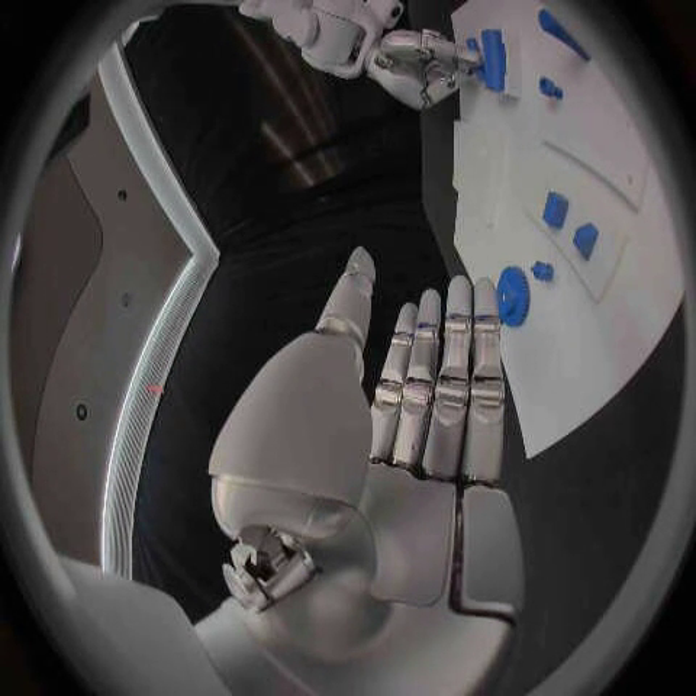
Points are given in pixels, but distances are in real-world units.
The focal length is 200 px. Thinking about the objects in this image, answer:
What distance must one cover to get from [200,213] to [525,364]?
7.061 feet

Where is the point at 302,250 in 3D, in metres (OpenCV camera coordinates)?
(-0.299, -0.501, 1.193)

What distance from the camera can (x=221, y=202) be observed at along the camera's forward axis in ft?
4.115

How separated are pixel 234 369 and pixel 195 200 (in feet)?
4.551

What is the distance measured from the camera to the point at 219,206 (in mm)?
1281

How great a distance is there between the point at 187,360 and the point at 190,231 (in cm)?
92.4

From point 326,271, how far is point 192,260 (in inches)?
46.42

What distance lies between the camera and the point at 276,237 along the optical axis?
1.360 meters

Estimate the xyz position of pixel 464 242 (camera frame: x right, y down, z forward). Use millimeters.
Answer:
(224, -163, 325)

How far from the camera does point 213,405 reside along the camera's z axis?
32.92 inches

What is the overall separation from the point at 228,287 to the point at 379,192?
45.37 inches

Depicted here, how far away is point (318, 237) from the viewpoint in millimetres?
1219

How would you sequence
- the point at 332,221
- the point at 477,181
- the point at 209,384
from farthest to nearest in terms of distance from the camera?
the point at 332,221, the point at 209,384, the point at 477,181

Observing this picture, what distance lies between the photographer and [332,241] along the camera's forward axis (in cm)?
115.8

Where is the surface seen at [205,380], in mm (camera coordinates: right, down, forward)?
(-788, 144, 913)

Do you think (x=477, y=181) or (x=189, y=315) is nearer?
(x=477, y=181)

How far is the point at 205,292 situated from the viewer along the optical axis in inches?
51.09

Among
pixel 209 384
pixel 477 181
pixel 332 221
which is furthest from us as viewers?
pixel 332 221

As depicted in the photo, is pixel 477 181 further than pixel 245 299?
No

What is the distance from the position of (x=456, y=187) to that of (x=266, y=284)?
3.589 ft

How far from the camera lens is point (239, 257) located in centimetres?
137.8

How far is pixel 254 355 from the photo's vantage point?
0.902m
